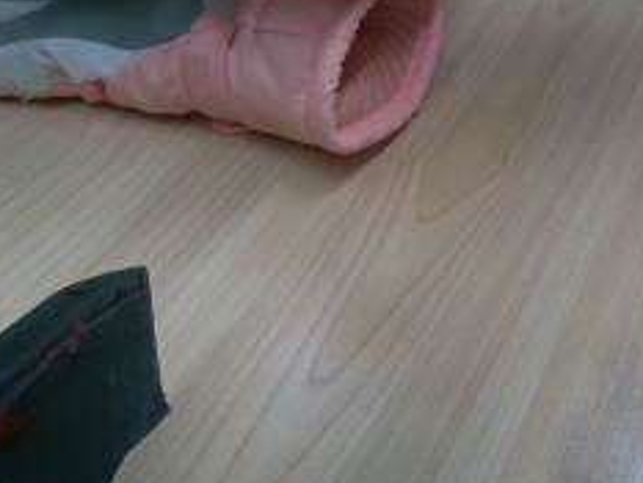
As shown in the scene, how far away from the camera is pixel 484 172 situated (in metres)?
0.182

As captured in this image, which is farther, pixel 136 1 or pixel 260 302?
pixel 136 1

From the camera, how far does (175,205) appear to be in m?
0.193

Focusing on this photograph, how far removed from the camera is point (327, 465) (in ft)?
0.421

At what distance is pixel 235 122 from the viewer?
0.207 metres

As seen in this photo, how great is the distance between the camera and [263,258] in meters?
0.172

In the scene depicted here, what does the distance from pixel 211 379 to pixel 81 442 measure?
7.3 cm

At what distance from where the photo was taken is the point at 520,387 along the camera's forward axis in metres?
0.133

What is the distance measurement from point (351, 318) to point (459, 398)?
0.035 metres

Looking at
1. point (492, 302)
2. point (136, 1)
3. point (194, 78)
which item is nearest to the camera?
point (492, 302)

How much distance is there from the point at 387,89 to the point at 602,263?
0.090 meters

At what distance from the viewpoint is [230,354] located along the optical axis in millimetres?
152

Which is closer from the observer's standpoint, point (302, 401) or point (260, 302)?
point (302, 401)

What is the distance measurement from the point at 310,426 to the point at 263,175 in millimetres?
90

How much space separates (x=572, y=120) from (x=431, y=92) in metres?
0.050

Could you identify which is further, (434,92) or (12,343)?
(434,92)

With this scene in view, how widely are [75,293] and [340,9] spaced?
11.8 cm

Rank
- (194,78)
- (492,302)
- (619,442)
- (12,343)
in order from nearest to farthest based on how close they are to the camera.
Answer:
(12,343) < (619,442) < (492,302) < (194,78)

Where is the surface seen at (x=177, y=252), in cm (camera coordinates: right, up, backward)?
(-4.1, -0.3, -17.9)

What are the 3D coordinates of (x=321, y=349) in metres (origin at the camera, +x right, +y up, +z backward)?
(0.000, -0.027, -0.149)

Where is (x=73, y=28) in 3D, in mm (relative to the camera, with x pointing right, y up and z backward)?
(-87, 74, -224)

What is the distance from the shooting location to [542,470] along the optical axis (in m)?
0.119

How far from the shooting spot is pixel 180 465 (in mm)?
134
